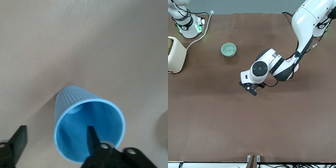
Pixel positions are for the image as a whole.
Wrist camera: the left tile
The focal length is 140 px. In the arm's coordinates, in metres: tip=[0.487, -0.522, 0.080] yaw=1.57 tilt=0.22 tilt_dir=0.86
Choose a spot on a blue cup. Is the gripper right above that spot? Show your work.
Blue cup: at (75, 131)
Going straight down, the gripper lands at: (56, 136)
Error right in the image ≈ 0.033 m
Error up in the image ≈ -0.021 m, ignoring height (the point only appears above the landing spot because of the viewpoint)
Image right, in the arm's axes = (cos(yaw), sin(yaw)) = (cos(1.57), sin(1.57)) = (0.001, 1.000)
Image up, in the arm's axes = (-sin(yaw), cos(yaw)) = (-1.000, 0.001)
Move = error right · image right + error up · image up = 0.033 · (0.001, 1.000) + (-0.021) · (-1.000, 0.001) = (0.021, 0.033) m
Target = tip + move = (0.487, -0.522) + (0.021, 0.033) = (0.508, -0.489) m
Distance to move = √(0.021² + 0.033²) = 0.039 m
Lined up (within 0.02 m)? 0.039 ≥ 0.02, so no
